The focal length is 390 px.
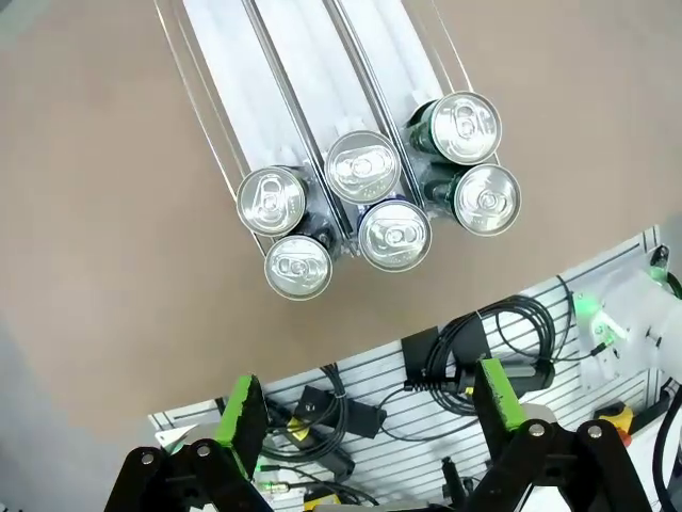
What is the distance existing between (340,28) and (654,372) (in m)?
0.898

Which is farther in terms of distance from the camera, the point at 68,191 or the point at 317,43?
the point at 68,191

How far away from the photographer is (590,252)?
1.347 feet

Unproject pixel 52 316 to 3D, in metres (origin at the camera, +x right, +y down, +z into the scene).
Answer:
(-0.416, 0.081, 0.446)

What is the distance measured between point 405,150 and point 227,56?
0.212m

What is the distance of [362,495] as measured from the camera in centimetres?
66.2

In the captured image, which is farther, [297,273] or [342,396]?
[342,396]

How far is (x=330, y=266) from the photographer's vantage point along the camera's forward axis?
0.290 m

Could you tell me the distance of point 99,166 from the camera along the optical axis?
0.391 m

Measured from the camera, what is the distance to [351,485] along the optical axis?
0.684 metres

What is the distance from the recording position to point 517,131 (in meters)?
0.376

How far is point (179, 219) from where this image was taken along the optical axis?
0.407 m

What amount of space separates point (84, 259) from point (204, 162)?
0.212 metres

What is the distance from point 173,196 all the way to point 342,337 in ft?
0.826

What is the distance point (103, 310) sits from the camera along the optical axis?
441 mm

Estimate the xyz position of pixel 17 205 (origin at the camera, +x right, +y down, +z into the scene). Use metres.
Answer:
(-0.454, -0.077, 0.403)

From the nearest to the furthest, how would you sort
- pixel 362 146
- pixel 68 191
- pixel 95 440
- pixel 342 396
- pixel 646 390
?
pixel 362 146
pixel 68 191
pixel 342 396
pixel 646 390
pixel 95 440

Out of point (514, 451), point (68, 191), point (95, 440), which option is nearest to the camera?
point (514, 451)

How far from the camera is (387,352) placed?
609 millimetres

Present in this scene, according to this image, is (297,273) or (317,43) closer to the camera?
(297,273)

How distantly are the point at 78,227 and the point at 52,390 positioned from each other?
0.992 feet

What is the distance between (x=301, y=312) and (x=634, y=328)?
0.514 metres

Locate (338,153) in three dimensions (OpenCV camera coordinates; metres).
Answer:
(-0.001, -0.072, 0.253)
